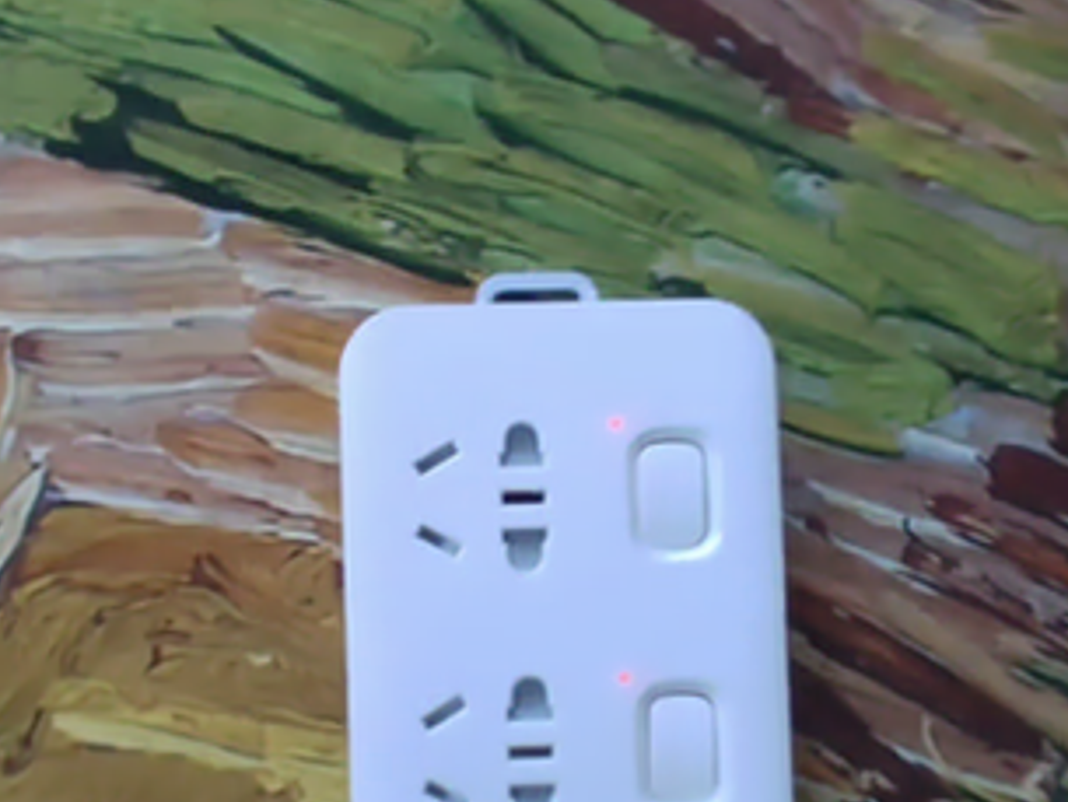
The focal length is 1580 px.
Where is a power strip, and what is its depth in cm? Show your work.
Location: (562, 464)
Opposite edges: (350, 636), (784, 625)
Apparent size = √((784 − 350)² + (636 − 625)²) = 434 px
True size ≈ 7.2 cm
Distance from the camera = focal length × true size ÷ apparent size = 1580 × 7.2 ÷ 434 = 26.2 cm
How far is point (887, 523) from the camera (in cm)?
29.1
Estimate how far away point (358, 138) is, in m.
0.290
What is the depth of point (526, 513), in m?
0.260
